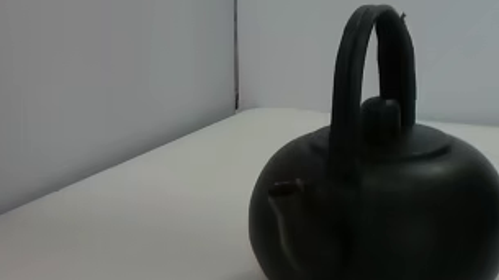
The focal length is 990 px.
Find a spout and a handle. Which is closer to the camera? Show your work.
Spout: pixel (308, 230), depth: about 45.5 cm
Handle: pixel (396, 58), depth: about 52.3 cm
Comparison: 45.5 < 52.3
Closer: spout
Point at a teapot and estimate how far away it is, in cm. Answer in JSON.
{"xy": [382, 215], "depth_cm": 46.7}
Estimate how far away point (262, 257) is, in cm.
51.2
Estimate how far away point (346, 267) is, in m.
0.470
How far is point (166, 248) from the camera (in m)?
0.624
